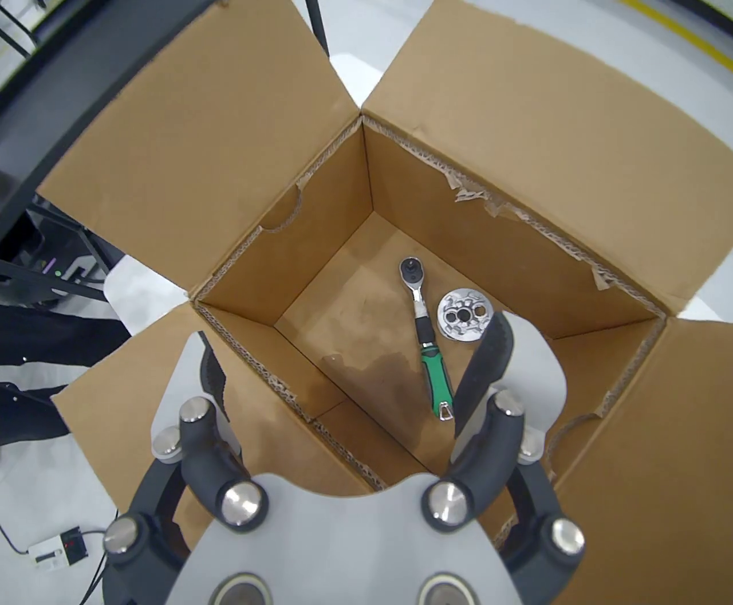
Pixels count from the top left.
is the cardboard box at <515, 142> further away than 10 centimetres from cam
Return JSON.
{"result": true}
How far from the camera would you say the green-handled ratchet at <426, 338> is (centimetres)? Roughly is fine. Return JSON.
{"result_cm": 34}
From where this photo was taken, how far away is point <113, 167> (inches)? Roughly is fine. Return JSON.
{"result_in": 7}
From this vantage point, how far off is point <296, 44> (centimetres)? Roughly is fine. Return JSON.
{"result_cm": 20}
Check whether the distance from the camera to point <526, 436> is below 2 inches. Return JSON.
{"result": false}
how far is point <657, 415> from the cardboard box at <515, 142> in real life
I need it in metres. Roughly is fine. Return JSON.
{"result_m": 0.21}
